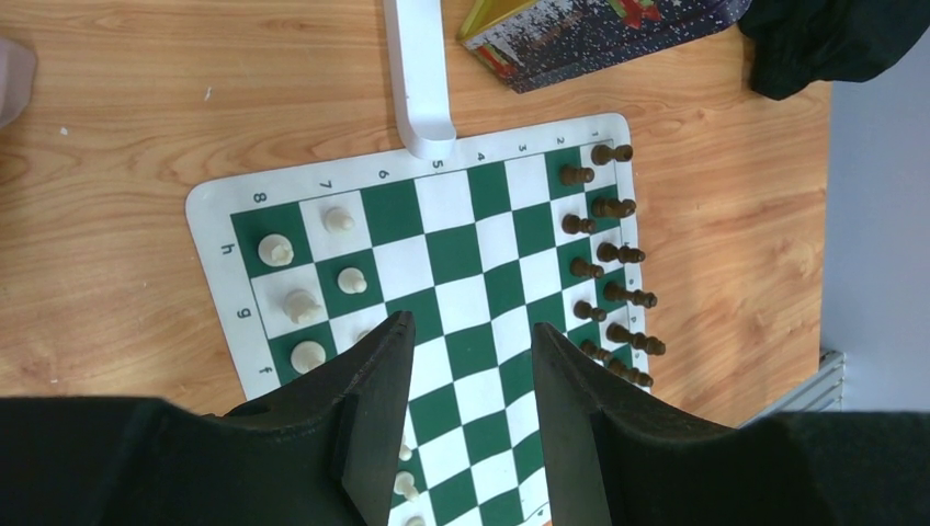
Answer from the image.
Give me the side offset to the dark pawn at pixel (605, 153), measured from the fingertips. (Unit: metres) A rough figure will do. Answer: right: 0.10
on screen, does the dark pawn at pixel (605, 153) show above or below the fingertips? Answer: above
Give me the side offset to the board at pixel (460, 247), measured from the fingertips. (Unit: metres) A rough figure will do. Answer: left: 0.01
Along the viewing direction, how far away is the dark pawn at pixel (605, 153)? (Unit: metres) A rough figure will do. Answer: 0.38
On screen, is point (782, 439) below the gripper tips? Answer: yes
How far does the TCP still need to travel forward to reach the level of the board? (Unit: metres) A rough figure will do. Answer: 0.14
